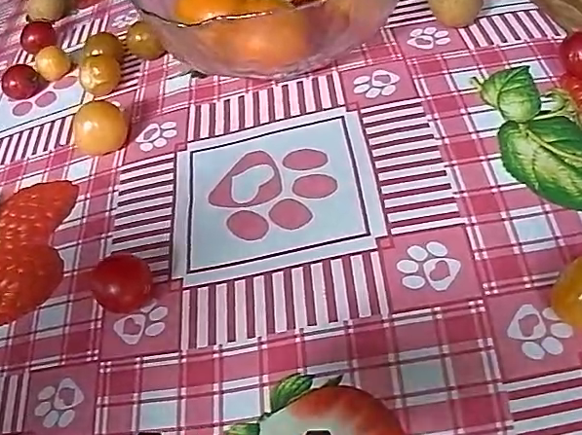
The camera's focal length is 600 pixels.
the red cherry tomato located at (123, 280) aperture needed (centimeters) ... 2
